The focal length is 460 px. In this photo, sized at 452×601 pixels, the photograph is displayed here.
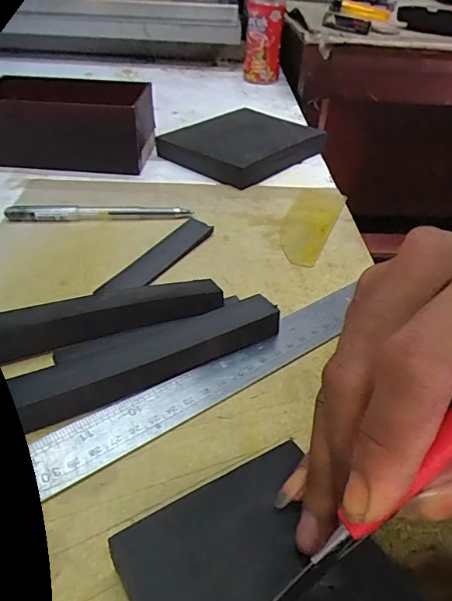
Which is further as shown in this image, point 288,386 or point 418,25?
point 418,25

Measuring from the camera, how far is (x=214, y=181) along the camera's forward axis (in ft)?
1.49

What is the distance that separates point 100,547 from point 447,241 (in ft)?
0.55

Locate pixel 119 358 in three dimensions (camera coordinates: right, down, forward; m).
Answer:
(-0.054, 0.030, 0.237)

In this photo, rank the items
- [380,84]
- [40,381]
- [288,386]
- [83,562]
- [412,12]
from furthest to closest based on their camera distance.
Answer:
[412,12]
[380,84]
[288,386]
[40,381]
[83,562]

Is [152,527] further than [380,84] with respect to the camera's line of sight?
No

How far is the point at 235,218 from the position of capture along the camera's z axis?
395 millimetres

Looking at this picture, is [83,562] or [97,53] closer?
[83,562]

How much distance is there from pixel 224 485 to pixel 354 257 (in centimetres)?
22.3

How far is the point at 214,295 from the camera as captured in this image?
28.0 cm

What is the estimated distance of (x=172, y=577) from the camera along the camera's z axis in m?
0.15

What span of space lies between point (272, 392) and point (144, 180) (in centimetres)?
29.0

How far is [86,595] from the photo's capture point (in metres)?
0.17

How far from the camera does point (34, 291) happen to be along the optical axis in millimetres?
308

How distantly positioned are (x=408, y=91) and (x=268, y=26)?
0.789 ft

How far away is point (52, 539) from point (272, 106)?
635mm

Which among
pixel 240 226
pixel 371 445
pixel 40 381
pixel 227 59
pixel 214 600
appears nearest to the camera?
pixel 371 445

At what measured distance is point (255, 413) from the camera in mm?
232

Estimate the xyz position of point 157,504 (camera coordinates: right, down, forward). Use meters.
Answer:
(-0.029, 0.086, 0.195)

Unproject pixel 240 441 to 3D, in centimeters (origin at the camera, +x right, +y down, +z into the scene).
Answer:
(0.7, 6.7, 21.9)

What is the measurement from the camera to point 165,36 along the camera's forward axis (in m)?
0.87

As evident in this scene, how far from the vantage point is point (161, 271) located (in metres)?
0.33

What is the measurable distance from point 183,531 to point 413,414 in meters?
0.10
